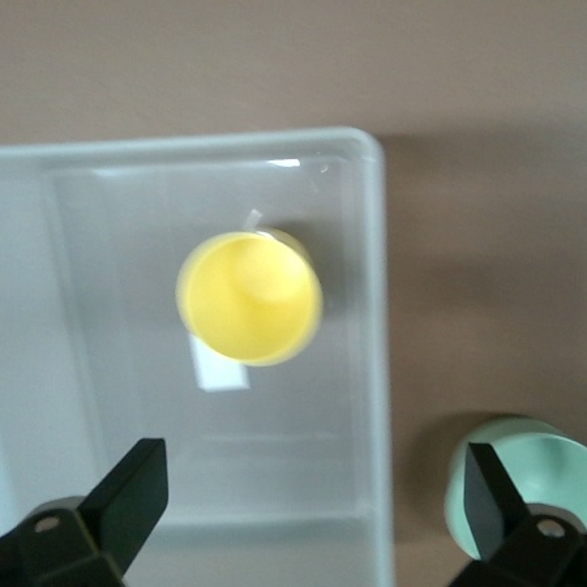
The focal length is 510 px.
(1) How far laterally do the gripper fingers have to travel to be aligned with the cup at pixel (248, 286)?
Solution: 0.063 m left
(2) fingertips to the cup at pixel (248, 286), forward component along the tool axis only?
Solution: 0.203 m
